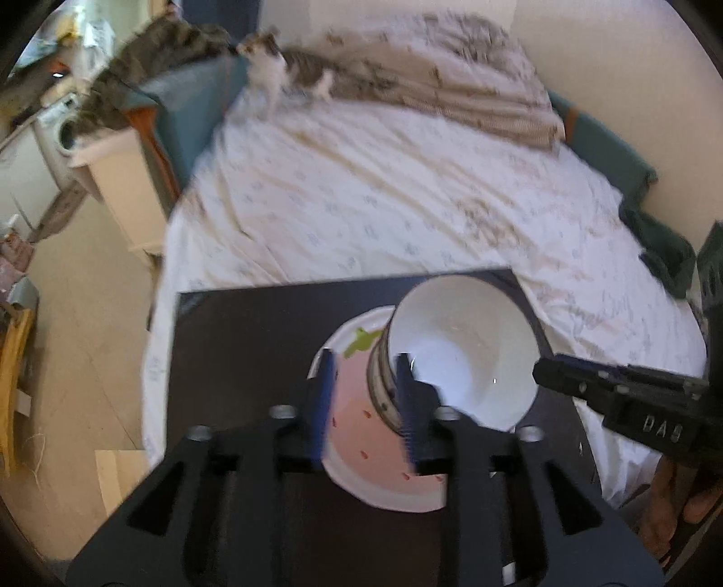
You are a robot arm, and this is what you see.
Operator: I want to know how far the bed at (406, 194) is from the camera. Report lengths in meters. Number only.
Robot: 0.461
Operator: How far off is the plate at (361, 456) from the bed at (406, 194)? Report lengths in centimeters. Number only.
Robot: 40.7
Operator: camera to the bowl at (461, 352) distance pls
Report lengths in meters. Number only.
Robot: 0.184
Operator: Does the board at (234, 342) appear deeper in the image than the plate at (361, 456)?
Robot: yep
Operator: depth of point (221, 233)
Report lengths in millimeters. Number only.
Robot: 358
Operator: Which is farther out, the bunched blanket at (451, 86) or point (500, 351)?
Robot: bunched blanket at (451, 86)
